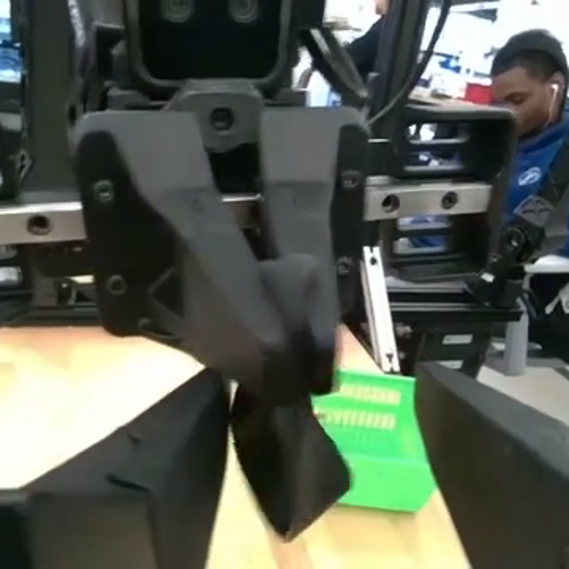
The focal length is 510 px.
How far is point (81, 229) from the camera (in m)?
0.142
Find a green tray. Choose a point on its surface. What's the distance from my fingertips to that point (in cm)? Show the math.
Where the fingertips would meet: pixel (325, 379), depth ≈ 11.0 cm
Green tray: pixel (365, 413), depth ≈ 45.5 cm
Forward = object depth - fingertip depth = 45.5 - 11.0 = 34.5 cm
Right of the fingertips ≈ 6.8 cm
Down from the fingertips ≈ 9.1 cm
Total distance = sqrt(forward^2 + right^2 + down^2) = sqrt(34.5^2 + 6.8^2 + 9.1^2) = 36.3 cm
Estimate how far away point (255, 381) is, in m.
0.089
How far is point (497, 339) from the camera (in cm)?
75.8
